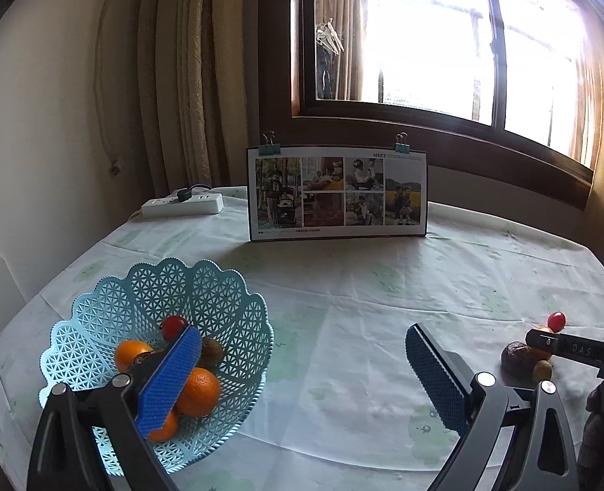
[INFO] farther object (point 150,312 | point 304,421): Point 150,312
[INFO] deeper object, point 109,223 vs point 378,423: Point 109,223
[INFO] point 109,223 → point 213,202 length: 485 millimetres
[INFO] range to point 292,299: 280 millimetres
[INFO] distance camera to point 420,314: 253 millimetres
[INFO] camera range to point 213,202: 487 millimetres
